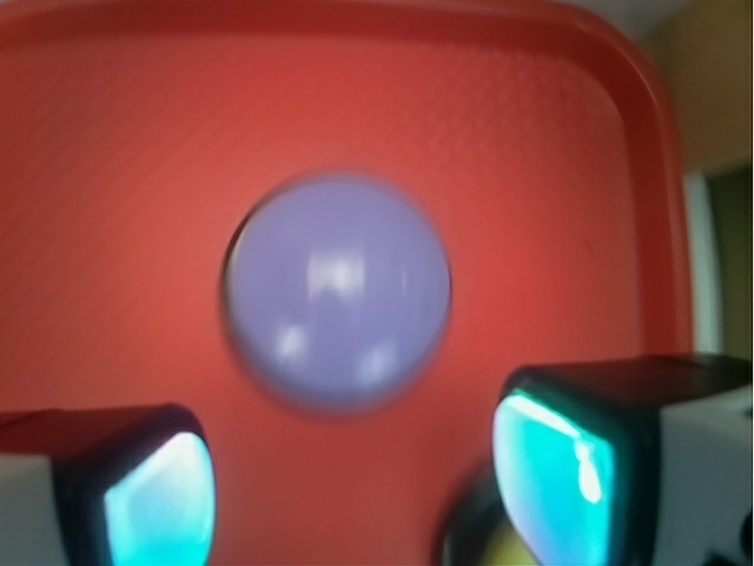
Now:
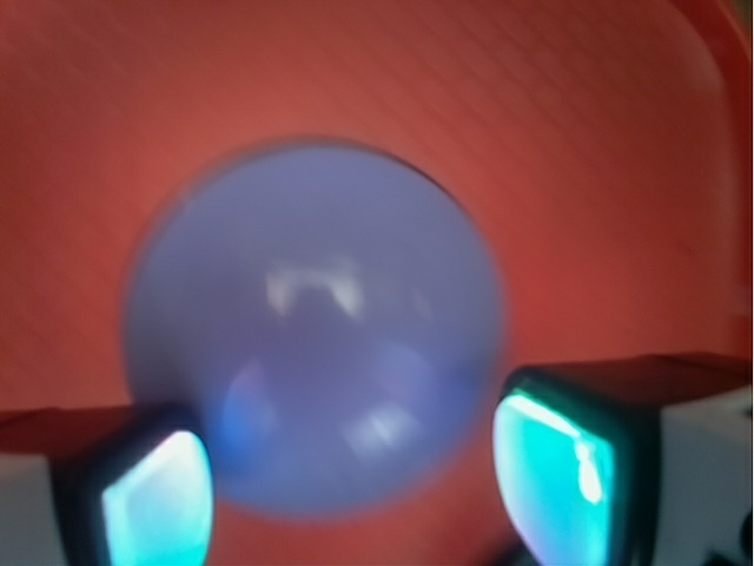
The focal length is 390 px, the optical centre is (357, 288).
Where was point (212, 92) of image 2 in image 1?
[259, 133]
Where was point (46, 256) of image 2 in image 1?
[145, 236]
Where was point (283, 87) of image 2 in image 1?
[305, 130]
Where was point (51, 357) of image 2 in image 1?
[143, 306]
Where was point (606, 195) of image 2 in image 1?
[528, 200]
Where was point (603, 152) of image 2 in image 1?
[525, 171]
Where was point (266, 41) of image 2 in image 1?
[294, 101]
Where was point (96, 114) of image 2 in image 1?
[183, 145]
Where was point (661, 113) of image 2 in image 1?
[570, 142]
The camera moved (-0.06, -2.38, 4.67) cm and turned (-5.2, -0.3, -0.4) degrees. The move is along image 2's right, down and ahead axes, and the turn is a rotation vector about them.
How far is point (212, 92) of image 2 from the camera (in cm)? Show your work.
Match in image 1: (259, 133)
Lens distortion: small
With the camera's turn undone = (259, 133) rotated by (5.2, 0.3, 0.4) degrees = (258, 90)
Parallax in x = 258 − 212 = 46 px
Pixels from centre = 258 − 357 = -99 px
Depth = (focal length × move right − pixels from centre × move ahead) / parallax = (390 × (-0.06) − (-99) × 4.67) / 46 = (-23.4 − (-462.33)) / 46 = 438.93 / 46 = 9.5 cm
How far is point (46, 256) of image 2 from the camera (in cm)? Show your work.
Match in image 1: (145, 236)
Lens distortion: too large to triangulate
Depth ≈ 8.9 cm
